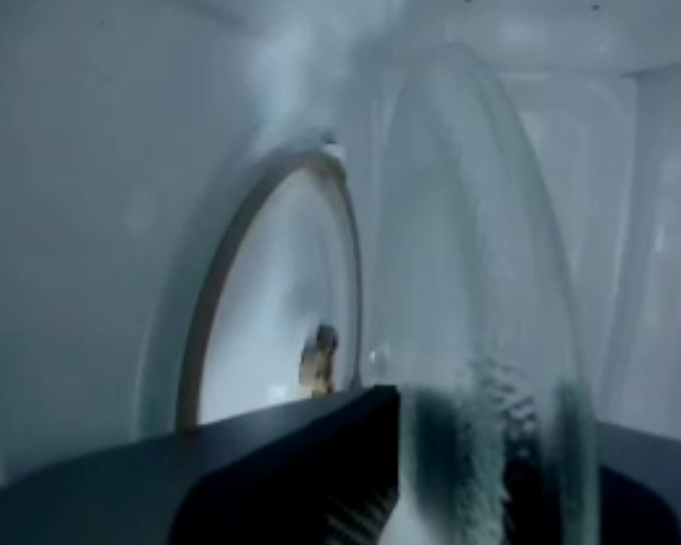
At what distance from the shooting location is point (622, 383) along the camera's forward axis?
0.234 metres

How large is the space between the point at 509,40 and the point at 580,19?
0.040 meters

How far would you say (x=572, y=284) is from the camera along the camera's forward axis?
240 millimetres

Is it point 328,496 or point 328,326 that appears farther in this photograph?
point 328,326

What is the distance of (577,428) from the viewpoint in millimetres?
69

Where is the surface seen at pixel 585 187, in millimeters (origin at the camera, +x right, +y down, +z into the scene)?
(156, -51, 218)

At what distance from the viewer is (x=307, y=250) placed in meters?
0.152

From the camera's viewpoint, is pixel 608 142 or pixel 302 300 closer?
pixel 302 300

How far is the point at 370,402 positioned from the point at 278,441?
2.9 centimetres

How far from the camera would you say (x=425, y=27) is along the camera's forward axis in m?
0.166

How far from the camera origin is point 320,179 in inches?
5.90

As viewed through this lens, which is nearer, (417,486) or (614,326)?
(417,486)

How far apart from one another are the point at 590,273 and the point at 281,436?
0.775ft

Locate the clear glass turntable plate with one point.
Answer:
[472, 286]

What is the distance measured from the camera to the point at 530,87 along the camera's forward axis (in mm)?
204

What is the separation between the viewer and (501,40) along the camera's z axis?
170mm

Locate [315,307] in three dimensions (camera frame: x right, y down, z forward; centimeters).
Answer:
(-1.0, 1.5, 16.6)

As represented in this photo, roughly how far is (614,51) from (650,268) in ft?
0.446
